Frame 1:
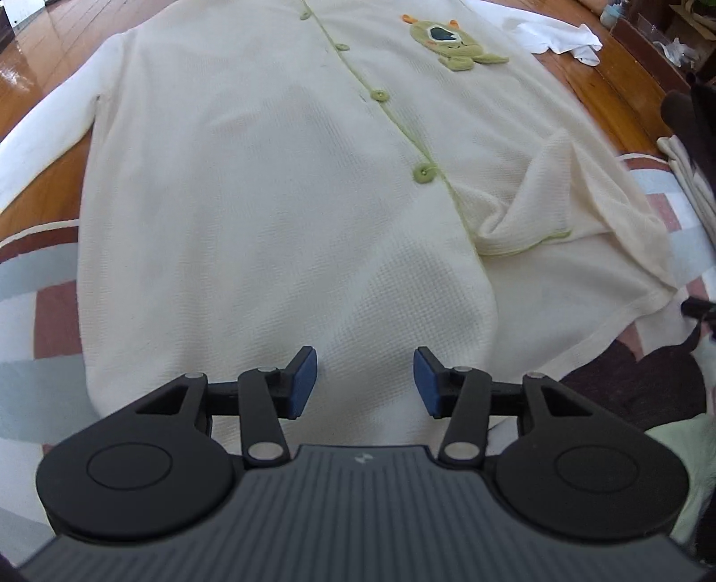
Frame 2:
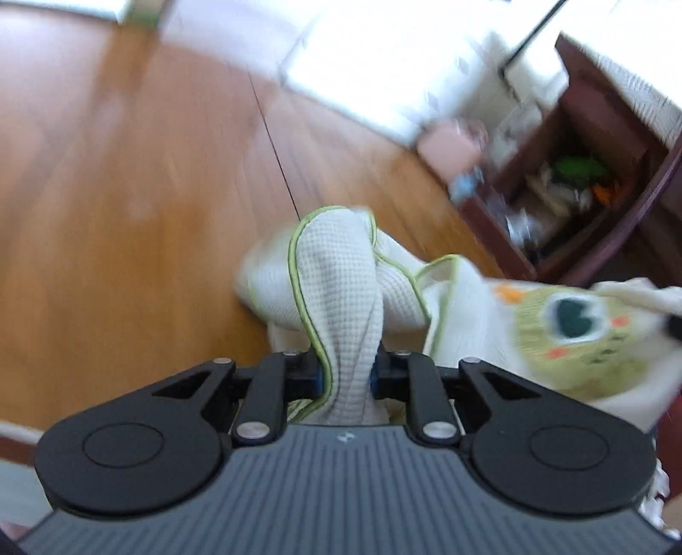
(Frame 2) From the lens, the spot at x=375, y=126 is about 1185 mm away.
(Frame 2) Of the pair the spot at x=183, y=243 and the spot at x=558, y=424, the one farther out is the spot at x=183, y=243.
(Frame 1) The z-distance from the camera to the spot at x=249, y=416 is 76 mm.
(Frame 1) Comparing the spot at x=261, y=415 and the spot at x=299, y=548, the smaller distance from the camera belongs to the spot at x=299, y=548.
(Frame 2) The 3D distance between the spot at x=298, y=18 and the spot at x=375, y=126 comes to 553 mm.
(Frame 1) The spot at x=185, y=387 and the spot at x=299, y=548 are 61 mm apart.
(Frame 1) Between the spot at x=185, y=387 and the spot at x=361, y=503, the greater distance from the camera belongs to the spot at x=185, y=387.
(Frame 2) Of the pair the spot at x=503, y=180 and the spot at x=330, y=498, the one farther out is the spot at x=503, y=180.
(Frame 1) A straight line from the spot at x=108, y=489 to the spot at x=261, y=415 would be 43 mm long.
